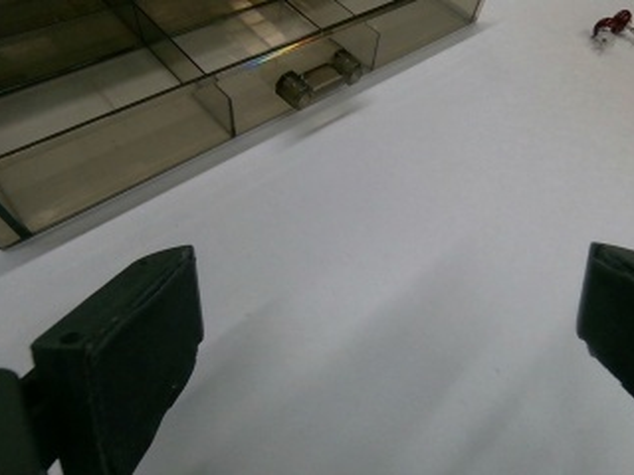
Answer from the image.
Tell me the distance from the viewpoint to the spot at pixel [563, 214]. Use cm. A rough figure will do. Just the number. 15
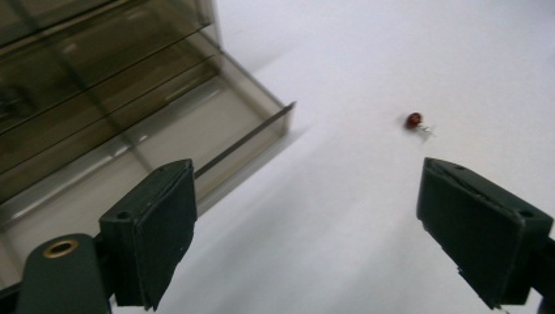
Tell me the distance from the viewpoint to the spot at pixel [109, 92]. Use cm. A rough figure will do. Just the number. 15
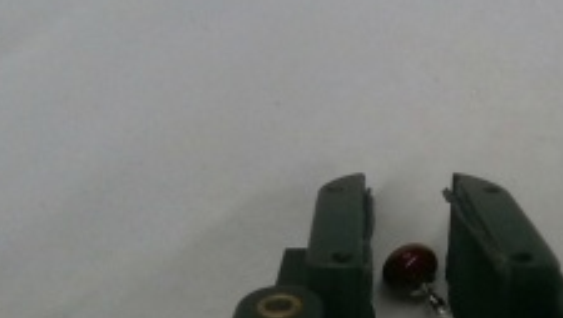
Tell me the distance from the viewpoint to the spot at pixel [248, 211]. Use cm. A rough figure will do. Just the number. 12
